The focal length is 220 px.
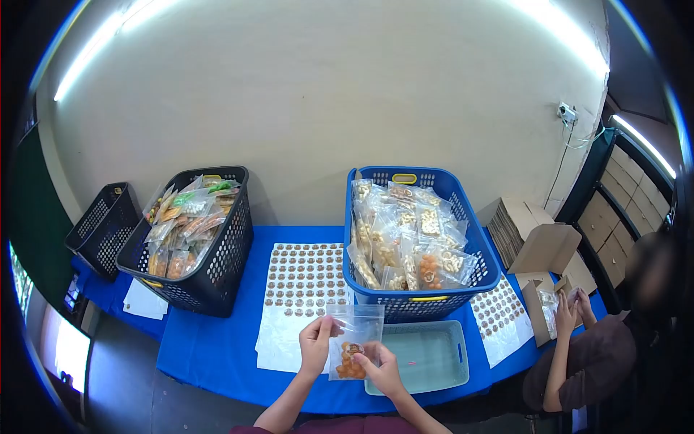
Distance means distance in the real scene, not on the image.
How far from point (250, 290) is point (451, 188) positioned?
89.9 cm

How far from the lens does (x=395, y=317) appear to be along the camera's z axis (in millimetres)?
642

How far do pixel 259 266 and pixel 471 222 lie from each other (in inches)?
32.97

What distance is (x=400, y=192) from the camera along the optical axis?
801 millimetres

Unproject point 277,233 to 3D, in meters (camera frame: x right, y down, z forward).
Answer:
(-0.357, 0.065, 1.036)

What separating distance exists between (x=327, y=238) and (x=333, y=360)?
709 mm

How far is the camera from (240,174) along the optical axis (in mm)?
825

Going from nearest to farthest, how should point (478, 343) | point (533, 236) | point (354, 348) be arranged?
point (354, 348) → point (478, 343) → point (533, 236)

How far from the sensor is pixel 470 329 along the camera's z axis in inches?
25.37

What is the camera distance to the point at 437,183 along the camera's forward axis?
880 mm

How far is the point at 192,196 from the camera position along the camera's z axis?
0.675 m

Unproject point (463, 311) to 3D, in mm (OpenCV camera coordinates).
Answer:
(428, 349, 715)

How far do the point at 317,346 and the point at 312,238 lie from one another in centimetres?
71.4

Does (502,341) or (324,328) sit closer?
(324,328)

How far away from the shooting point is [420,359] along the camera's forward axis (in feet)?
1.954

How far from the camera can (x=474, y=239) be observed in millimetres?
660

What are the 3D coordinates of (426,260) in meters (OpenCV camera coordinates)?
(0.229, 0.122, 0.637)

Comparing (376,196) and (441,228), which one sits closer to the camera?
(441,228)

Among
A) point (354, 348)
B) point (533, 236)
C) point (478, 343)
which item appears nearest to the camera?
point (354, 348)

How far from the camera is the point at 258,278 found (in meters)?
0.813

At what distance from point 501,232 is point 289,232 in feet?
3.609

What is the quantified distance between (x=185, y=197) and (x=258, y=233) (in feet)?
1.386
